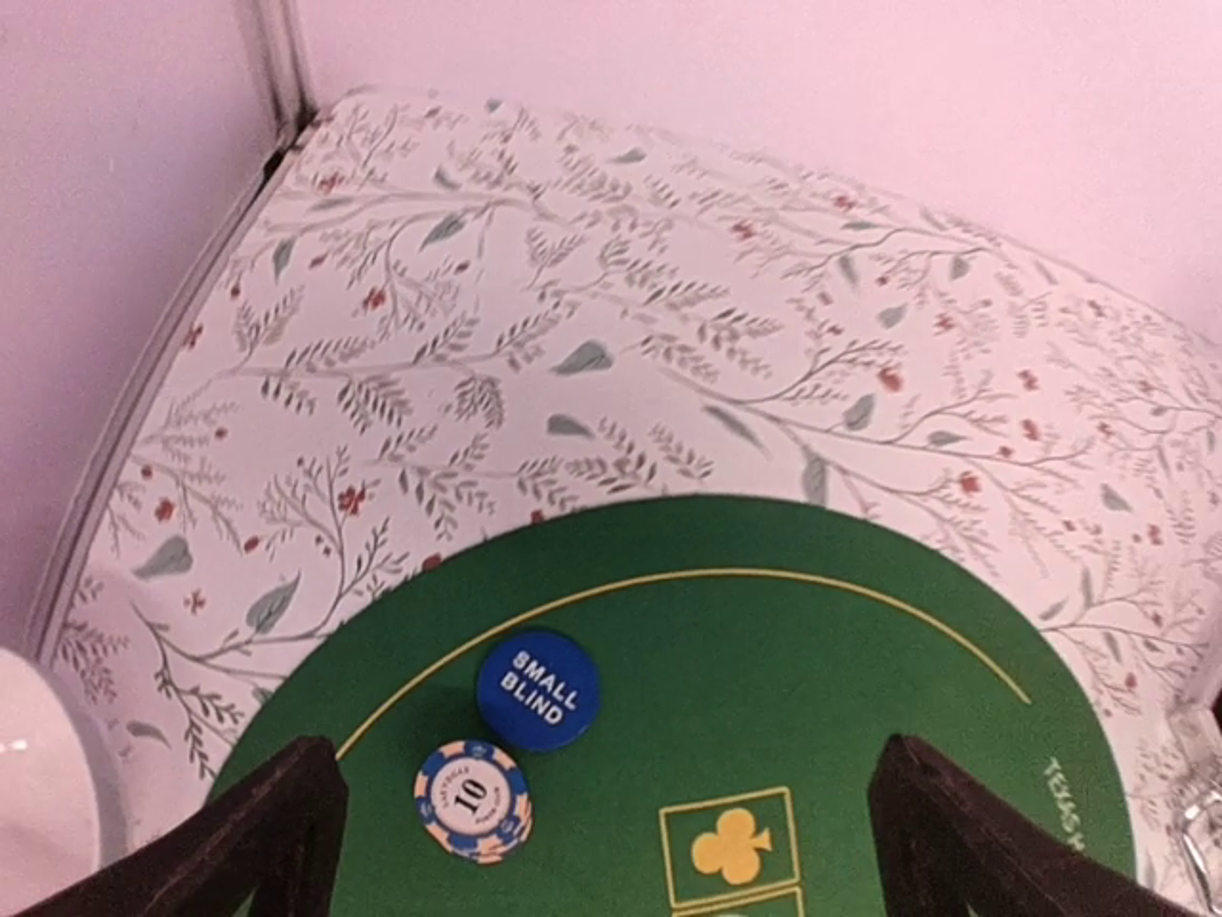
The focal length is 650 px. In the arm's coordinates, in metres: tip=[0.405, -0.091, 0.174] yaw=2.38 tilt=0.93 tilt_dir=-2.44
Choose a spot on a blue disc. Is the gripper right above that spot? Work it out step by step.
Blue disc: pixel (537, 686)
Spot straight below the gripper: (551, 769)
Error right in the image ≈ -0.006 m
Error up in the image ≈ 0.034 m
Image right, in the arm's axes = (cos(yaw), sin(yaw)) = (cos(2.38), sin(2.38)) = (-0.724, 0.690)
Image up, in the arm's axes = (-sin(yaw), cos(yaw)) = (-0.690, -0.724)
Move = error right × image right + error up × image up = -0.006 × (-0.724, 0.690) + 0.034 × (-0.690, -0.724) = (-0.019, -0.029) m
Goal = tip + move = (0.405, -0.091) + (-0.019, -0.029) = (0.386, -0.120) m
Length of the move = √((-0.019)² + (-0.029)²) = 0.035 m
Lined up (within 0.02 m)? 0.035 ≥ 0.02, so no
